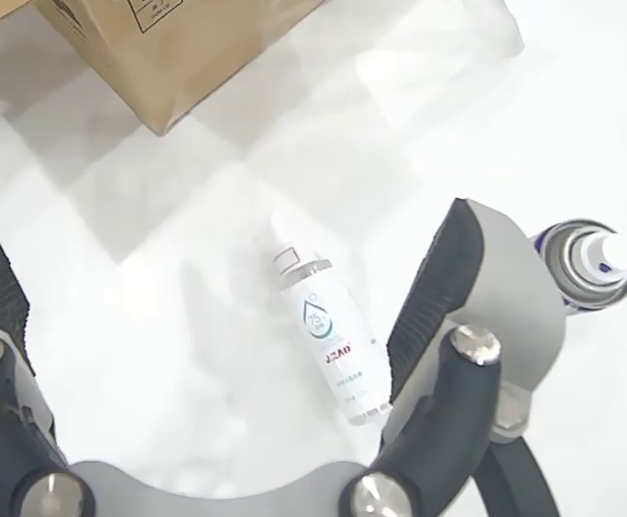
The can at (588, 260) appears at a camera distance of 0.21 m.
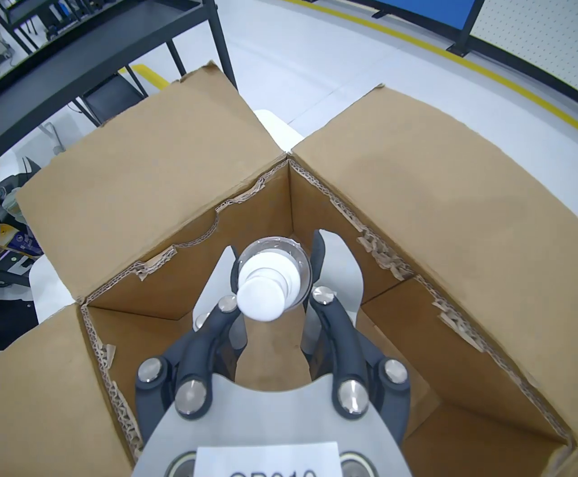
The white-capped bottle at (271, 284) appears at a camera distance of 0.08 m.
